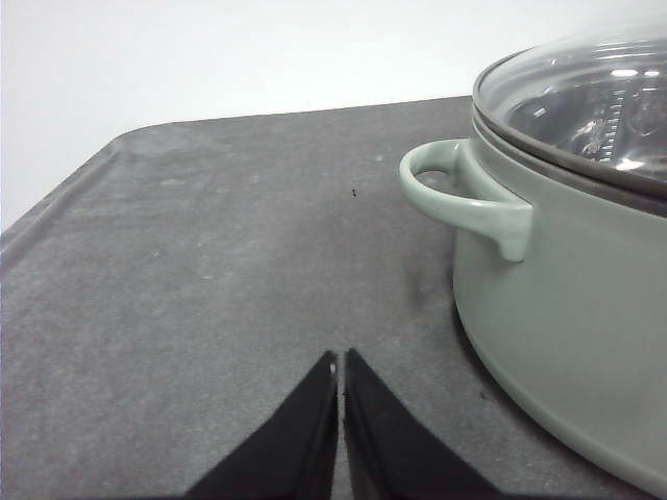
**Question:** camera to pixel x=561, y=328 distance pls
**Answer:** About 18.3 centimetres.

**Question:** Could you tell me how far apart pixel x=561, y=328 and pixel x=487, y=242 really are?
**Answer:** About 4.7 centimetres.

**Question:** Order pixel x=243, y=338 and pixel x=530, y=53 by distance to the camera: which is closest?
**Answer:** Pixel x=530, y=53.

